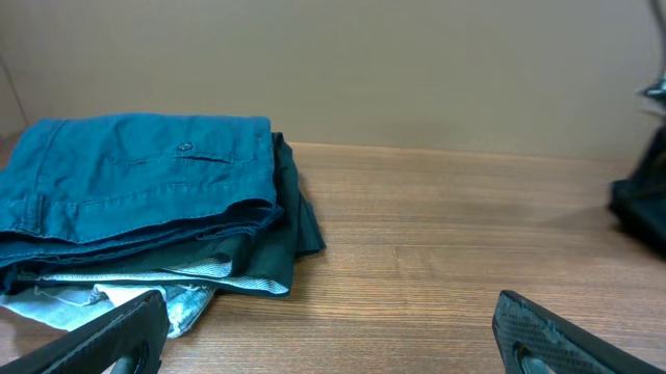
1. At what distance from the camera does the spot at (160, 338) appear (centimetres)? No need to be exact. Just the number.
9
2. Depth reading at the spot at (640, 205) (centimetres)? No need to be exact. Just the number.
38
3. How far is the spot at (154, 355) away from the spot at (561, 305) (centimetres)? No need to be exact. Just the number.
36
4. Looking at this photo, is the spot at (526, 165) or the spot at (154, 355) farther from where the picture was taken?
spot at (526, 165)
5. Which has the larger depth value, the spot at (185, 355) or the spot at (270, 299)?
spot at (270, 299)
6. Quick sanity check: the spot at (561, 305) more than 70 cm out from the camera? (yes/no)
No
